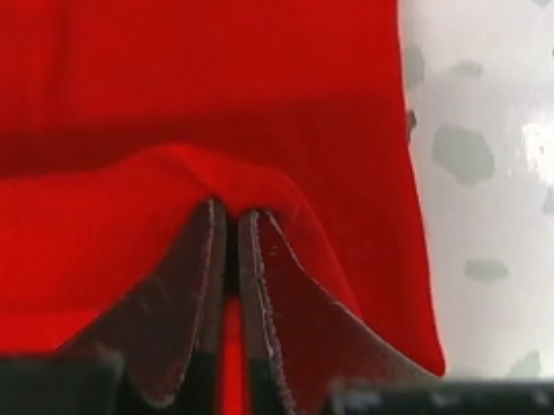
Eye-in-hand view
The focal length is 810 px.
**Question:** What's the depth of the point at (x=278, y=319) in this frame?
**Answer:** 9.3 cm, roughly.

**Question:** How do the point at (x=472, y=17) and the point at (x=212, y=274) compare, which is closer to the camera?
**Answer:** Closer: the point at (x=212, y=274)

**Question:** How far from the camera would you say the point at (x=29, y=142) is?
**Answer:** Looks like 23.5 cm.

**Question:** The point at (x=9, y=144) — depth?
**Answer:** Roughly 23.7 cm from the viewpoint.

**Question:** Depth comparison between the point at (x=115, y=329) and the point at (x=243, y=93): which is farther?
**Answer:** That's the point at (x=243, y=93).

